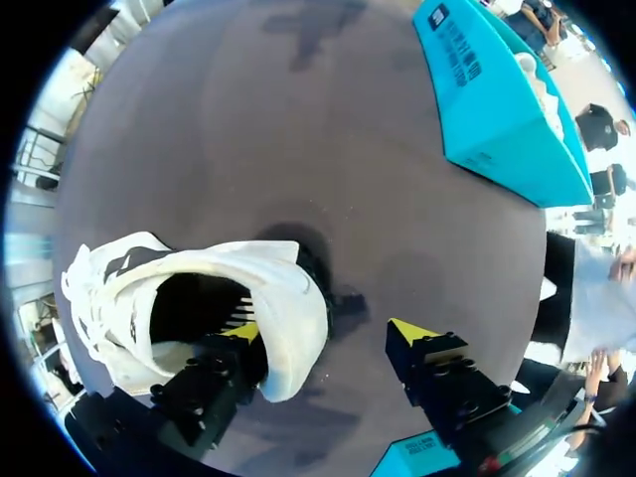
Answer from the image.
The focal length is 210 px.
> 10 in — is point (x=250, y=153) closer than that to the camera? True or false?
True.
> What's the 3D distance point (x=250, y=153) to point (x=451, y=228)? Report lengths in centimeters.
22.0 cm.
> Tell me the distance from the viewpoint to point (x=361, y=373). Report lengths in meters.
0.190 m.
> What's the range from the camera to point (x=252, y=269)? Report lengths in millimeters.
85 mm.
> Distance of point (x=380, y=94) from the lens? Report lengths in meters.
0.190 m.
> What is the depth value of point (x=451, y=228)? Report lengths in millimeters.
206 mm.
